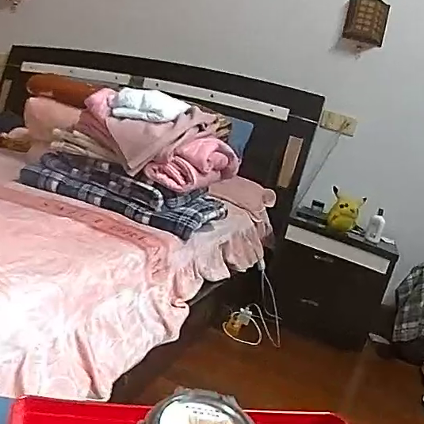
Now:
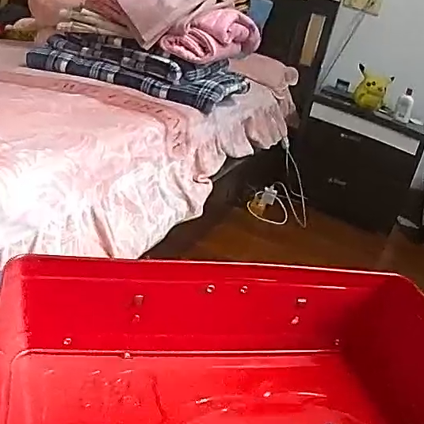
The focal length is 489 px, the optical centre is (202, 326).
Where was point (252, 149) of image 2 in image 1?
[228, 272]
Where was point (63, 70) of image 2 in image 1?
[54, 189]
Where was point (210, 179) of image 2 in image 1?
[187, 303]
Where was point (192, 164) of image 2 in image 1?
[171, 289]
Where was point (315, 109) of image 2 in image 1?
[290, 232]
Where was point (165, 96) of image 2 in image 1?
[147, 222]
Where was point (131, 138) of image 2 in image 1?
[113, 265]
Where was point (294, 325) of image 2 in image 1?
out of view
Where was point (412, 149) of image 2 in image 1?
[383, 268]
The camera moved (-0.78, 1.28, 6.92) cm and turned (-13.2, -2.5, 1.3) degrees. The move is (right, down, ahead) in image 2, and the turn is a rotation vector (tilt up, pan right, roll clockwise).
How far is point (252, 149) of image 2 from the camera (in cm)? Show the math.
Match in image 1: (228, 272)
Lens distortion: too large to triangulate
Estimated depth: about 157.5 cm
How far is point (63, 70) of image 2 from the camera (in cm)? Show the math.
Match in image 1: (54, 189)
Lens distortion: too large to triangulate
Estimated depth: about 116.5 cm
